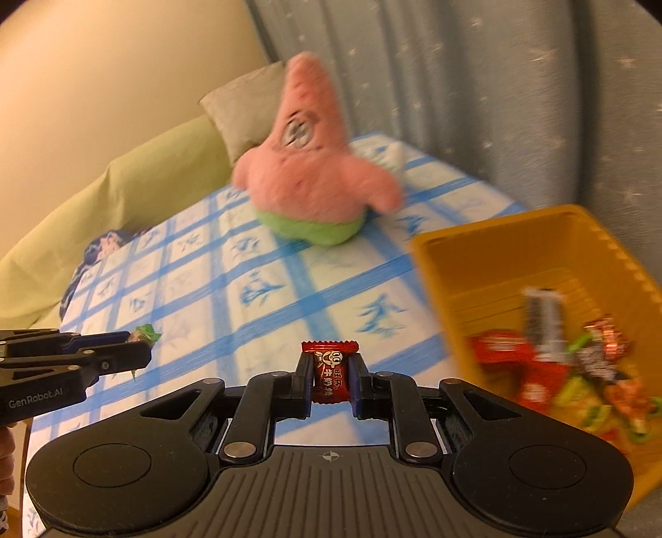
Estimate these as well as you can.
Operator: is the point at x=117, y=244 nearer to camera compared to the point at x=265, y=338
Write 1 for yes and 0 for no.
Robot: 0
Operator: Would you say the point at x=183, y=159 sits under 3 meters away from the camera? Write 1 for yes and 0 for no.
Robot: 1
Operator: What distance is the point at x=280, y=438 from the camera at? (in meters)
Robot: approximately 0.236 meters
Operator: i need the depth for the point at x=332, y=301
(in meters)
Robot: approximately 0.338 meters
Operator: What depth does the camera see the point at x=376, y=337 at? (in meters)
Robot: approximately 0.288 meters
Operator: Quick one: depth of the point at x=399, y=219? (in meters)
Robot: approximately 0.418 meters
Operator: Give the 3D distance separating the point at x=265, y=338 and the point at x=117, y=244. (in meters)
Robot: approximately 1.181 meters
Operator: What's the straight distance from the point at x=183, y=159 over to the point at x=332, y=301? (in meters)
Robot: approximately 1.291 meters
